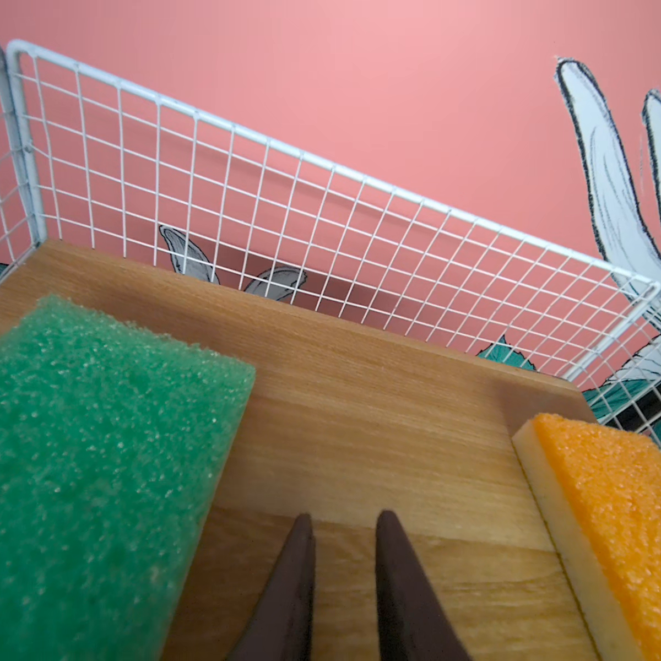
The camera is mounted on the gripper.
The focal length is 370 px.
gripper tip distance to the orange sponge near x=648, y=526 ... 12.4 centimetres
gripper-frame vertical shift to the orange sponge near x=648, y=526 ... 3.8 centimetres down
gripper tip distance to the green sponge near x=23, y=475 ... 7.2 centimetres
